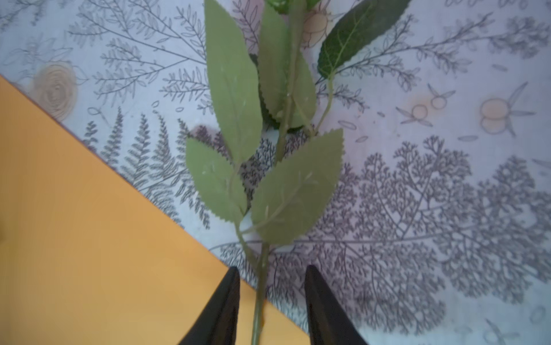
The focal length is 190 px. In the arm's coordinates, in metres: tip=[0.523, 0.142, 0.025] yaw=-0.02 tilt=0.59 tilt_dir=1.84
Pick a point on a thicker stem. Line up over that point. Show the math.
Thicker stem: pixel (265, 253)
Spot straight below the gripper: (272, 272)
Offset right in the image ≈ -0.004 m
Offset up in the image ≈ 0.009 m
Image right, in the arm's axes = (cos(yaw), sin(yaw)) = (cos(-0.02), sin(-0.02)) = (1.000, -0.020)
Image up, in the arm's axes = (-sin(yaw), cos(yaw)) = (0.020, 1.000)
Move = offset right * image right + offset up * image up = -0.004 * (1.000, -0.020) + 0.009 * (0.020, 1.000) = (-0.004, 0.009) m
Goal = tip + move = (0.523, 0.142) + (-0.004, 0.009) = (0.519, 0.151) m
Length of the move = sqrt((-0.004)^2 + 0.009^2) = 0.010 m
Lined up before moving (within 0.02 m)? 0.010 < 0.02, so yes
